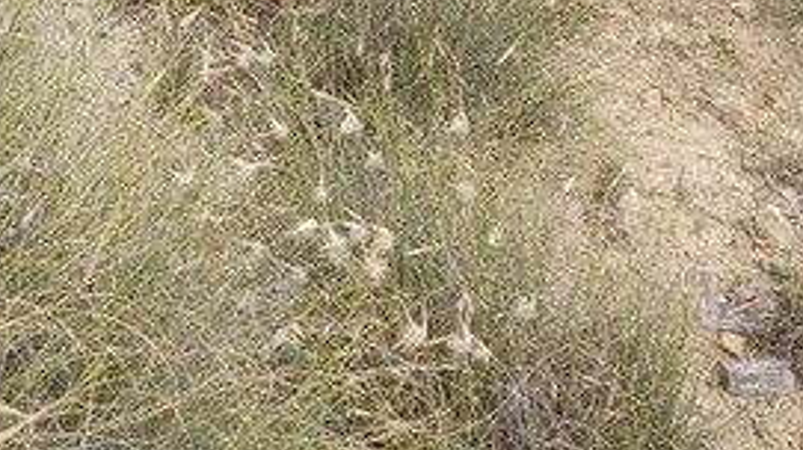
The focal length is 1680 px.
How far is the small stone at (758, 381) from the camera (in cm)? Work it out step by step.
Edge pixels: (717, 378), (797, 378)
Real size: about 16.3 cm
Apparent size = 797 - 717 = 80 px
Depth = focal length * real size / apparent size = 1680 * 16.3 / 80 = 342.3 cm
